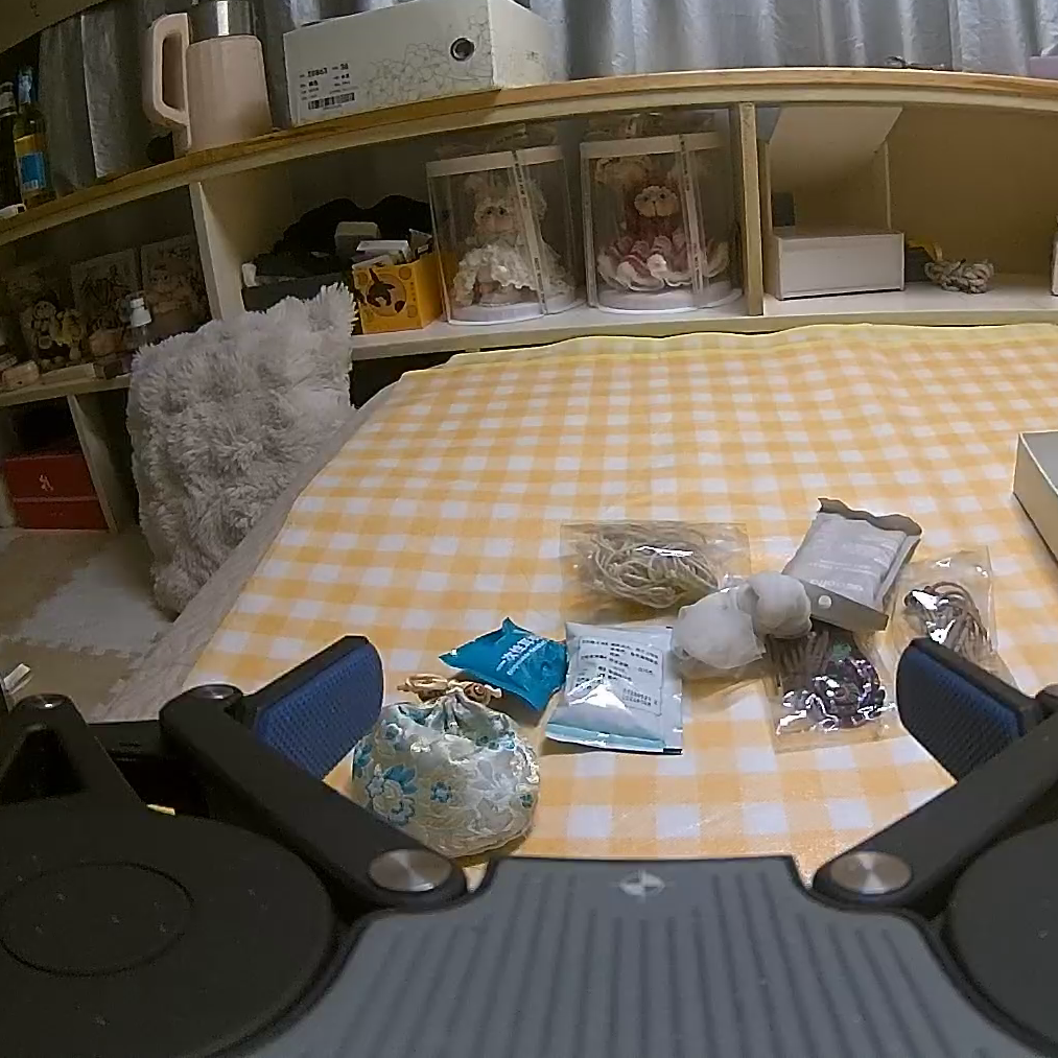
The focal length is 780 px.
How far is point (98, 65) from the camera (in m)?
1.03
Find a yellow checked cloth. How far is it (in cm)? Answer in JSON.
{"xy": [429, 532], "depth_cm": 55.1}
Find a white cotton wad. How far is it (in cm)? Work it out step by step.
Pixel: (713, 636)
Endpoints: (673, 646), (752, 622)
Size in pixels = √((752 - 673)² + (646 - 622)²) = 83 px
True size ≈ 4.5 cm
Distance = focal length · true size / size in pixels = 780 · 4.5 / 83 = 42.3 cm
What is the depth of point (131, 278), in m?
1.14
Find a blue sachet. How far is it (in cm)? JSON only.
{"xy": [516, 659], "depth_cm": 40.8}
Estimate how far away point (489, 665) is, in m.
0.40
